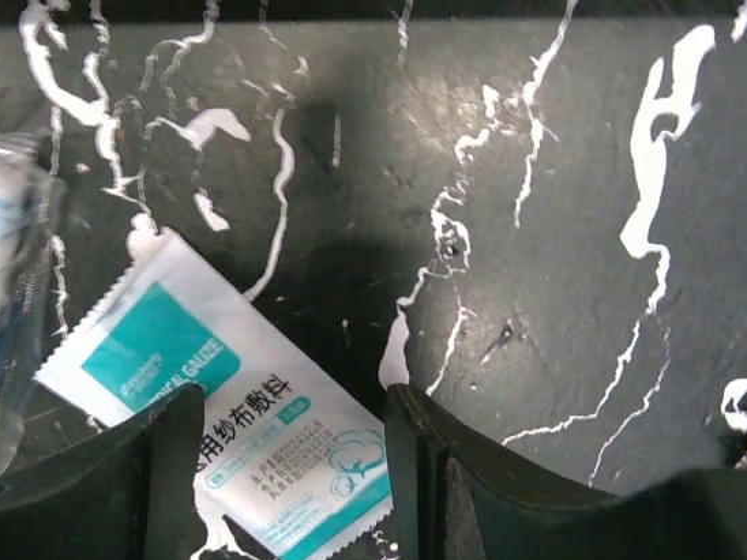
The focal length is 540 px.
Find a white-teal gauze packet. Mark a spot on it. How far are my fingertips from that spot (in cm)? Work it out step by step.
Where the fingertips would meet: pixel (293, 392), depth ≈ 14.9 cm
White-teal gauze packet: pixel (292, 469), depth ≈ 15.9 cm
Ahead = object depth − fingertip depth = 15.9 − 14.9 = 1.0 cm
Right of the fingertips ≈ -0.1 cm
Down from the fingertips ≈ 2.4 cm
Distance = √(ahead² + right² + down²) = √(1.0² + (-0.1)² + 2.4²) = 2.6 cm
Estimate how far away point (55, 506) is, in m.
0.06
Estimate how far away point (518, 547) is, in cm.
5.5
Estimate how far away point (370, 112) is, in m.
0.13
